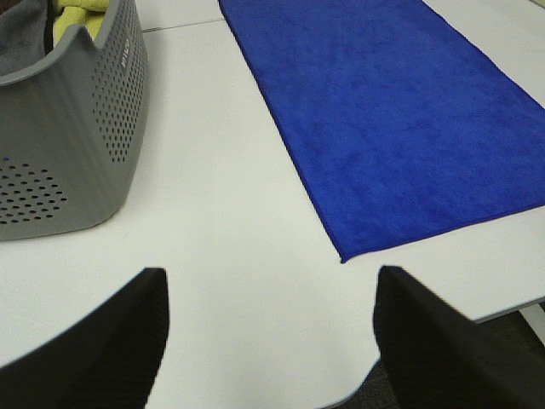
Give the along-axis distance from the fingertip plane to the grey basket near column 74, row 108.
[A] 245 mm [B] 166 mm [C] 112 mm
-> A
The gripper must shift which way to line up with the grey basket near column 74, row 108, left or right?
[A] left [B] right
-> A
